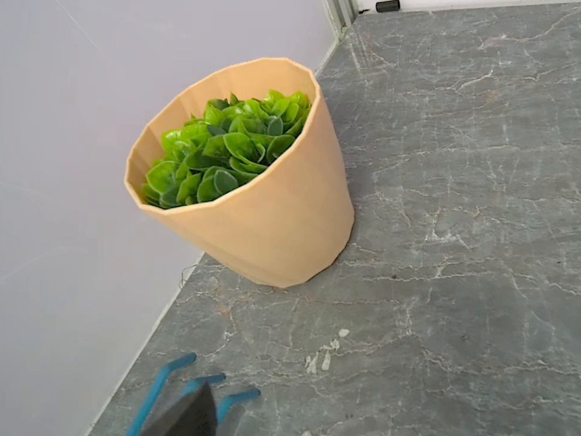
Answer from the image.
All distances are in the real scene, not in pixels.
How far would I have to move to get from the spot at pixel (153, 313) to the spot at pixel (416, 137) in a straight line? A rough figure will do.
Answer:
Approx. 286 millimeters.
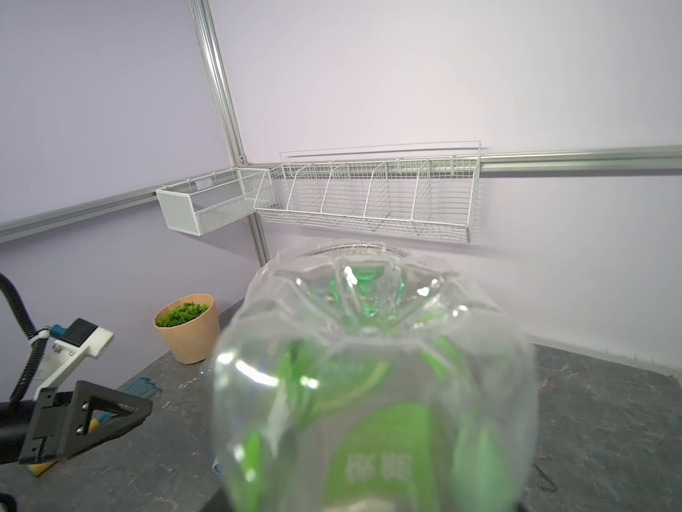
How far would I have to move to get from the spot at pixel (563, 158) to the spot at pixel (535, 235) in a straight line? A rough figure will do.
Answer:
Approx. 167 millimeters.
